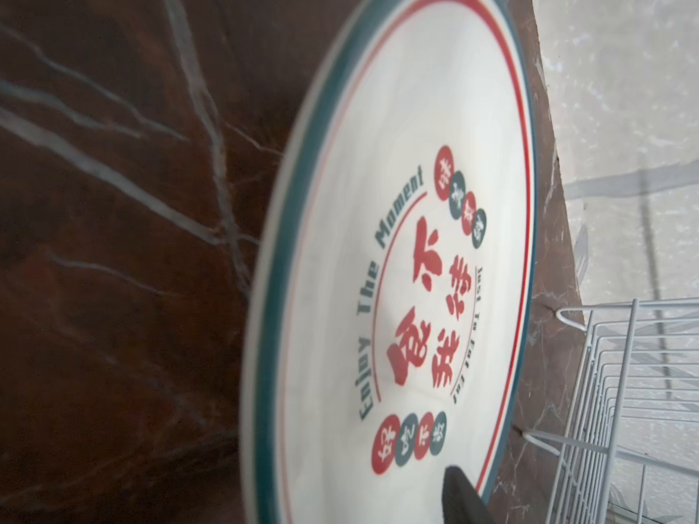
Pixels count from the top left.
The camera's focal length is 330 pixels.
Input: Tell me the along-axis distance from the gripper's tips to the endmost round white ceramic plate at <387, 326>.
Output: 3.7 cm
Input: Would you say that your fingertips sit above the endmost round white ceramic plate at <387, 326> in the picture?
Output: no
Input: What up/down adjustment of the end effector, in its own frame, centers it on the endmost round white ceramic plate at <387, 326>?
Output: 2.6 cm up
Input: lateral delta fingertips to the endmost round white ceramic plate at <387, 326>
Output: 0.2 cm to the right
